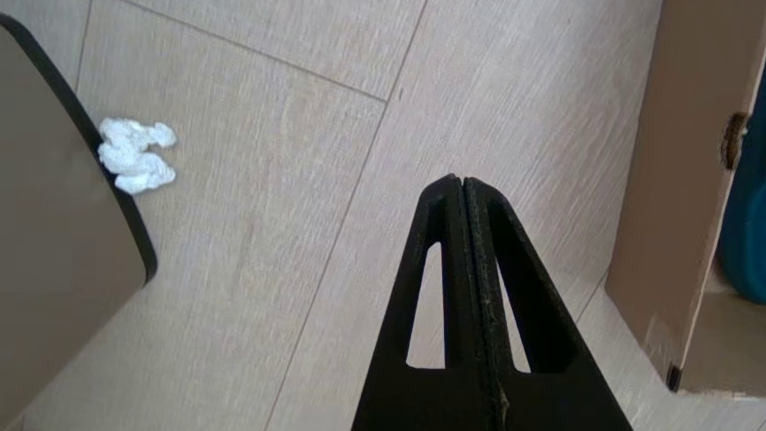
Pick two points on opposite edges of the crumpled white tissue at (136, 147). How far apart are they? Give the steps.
Physical span ≈ 5.2 cm
Edge pixels: (135, 195), (137, 121)
Apparent span = sqrt((137 - 135)^2 + (195 - 121)^2) = 74 px
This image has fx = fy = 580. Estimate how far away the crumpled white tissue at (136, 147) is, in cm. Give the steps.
Depth = focal length * physical span / apparent span = 580 * 5.2 / 74 = 40.8 cm
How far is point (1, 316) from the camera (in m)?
0.29
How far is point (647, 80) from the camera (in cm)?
38.8
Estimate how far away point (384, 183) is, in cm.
42.0
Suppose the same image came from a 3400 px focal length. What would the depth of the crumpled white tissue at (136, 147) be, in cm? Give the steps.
Depth = focal length * physical span / apparent span = 3400 * 5.2 / 74 = 238.9 cm
